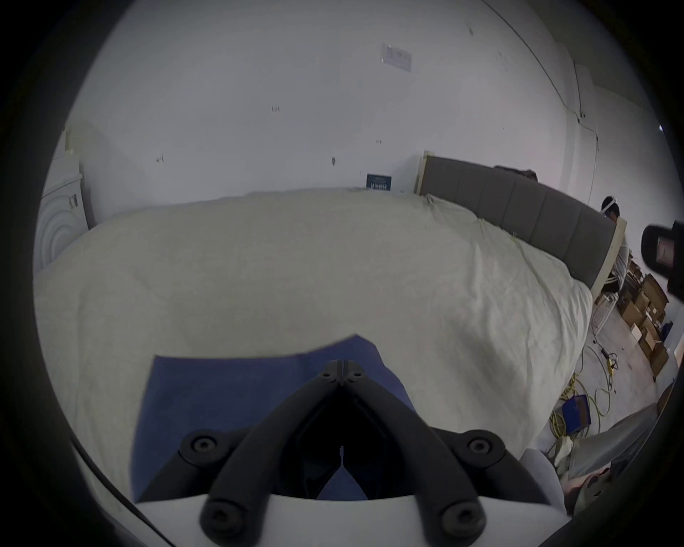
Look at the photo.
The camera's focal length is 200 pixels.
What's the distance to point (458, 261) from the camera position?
Depth: 44.5 cm.
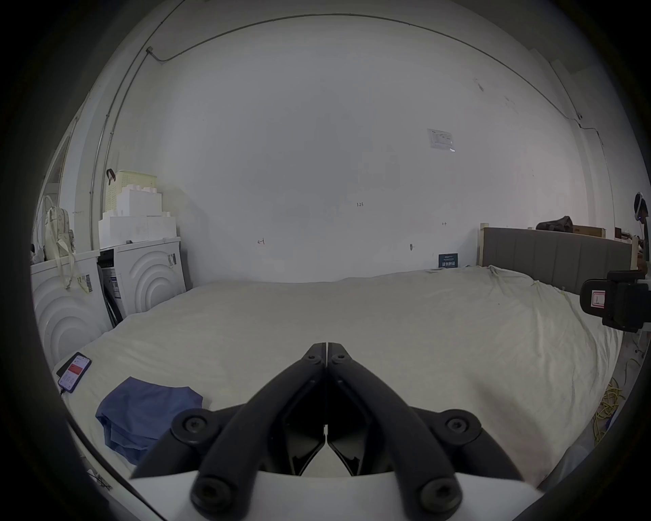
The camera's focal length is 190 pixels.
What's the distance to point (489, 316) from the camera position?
Depth: 48.4 cm.
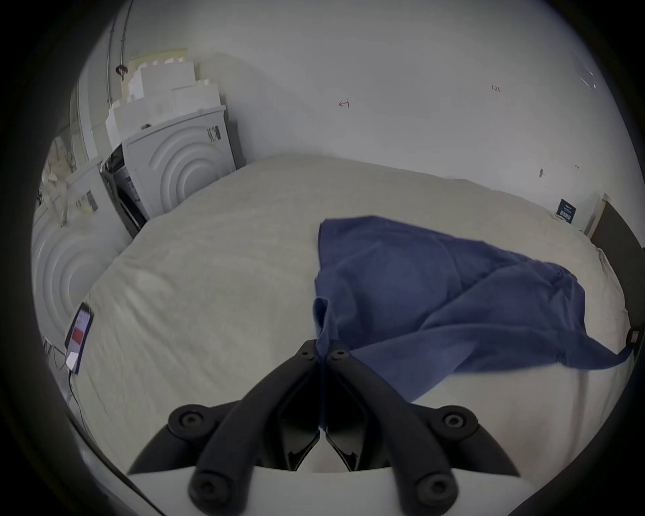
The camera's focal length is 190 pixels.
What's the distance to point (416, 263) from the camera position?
Depth: 27.0 cm.
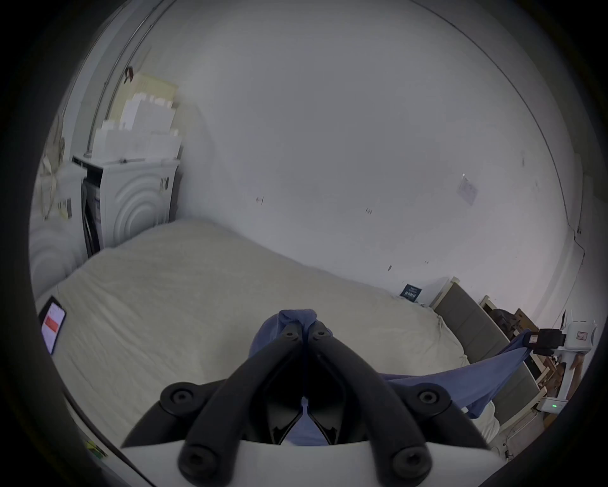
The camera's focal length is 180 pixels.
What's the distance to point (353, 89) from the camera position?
Depth: 77.2 cm.
